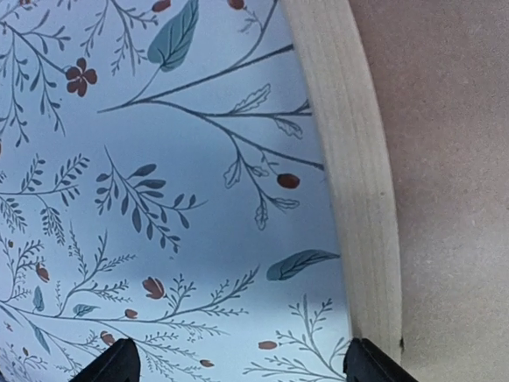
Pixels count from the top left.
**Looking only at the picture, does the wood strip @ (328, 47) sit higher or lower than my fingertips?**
Higher

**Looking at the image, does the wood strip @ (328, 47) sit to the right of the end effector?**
Yep

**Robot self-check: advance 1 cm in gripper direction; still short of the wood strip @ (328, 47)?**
Yep

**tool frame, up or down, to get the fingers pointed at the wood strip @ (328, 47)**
Up

